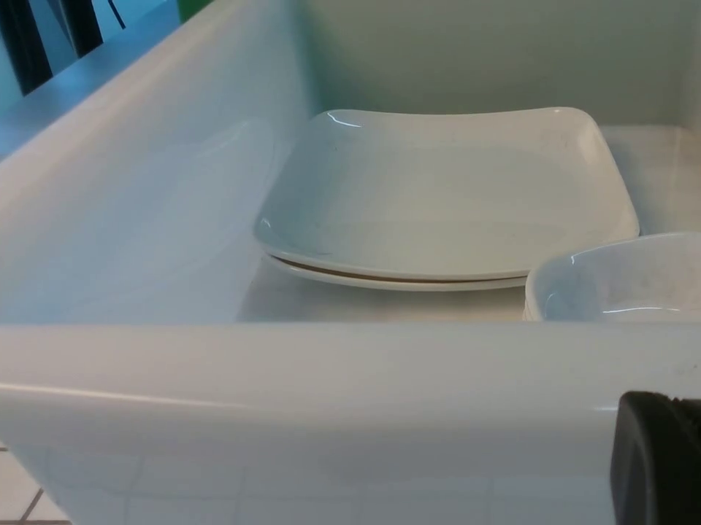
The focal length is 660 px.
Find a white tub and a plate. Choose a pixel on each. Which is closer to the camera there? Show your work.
White tub: pixel (184, 413), depth: about 12.5 cm
Plate: pixel (447, 197), depth: about 47.0 cm
Depths: 12.5 < 47.0
Closer to the camera: white tub
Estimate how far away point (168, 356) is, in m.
0.136
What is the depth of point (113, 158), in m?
0.276
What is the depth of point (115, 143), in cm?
27.8
